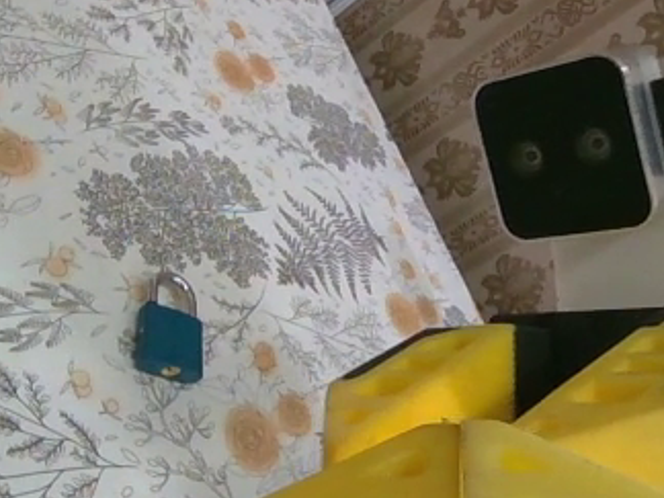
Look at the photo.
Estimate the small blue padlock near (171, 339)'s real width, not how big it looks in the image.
Looks like 0.037 m.
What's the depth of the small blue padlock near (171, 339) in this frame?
I'd estimate 0.424 m.
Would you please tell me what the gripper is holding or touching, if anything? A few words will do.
Nothing that can be seen.
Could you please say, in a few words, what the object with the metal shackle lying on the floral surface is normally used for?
Locking things securely.
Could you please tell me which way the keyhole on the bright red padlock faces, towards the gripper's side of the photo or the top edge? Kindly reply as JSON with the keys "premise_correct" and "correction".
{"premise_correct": false, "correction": "There is no bright red padlock in view; the padlock has a blue-teal body."}
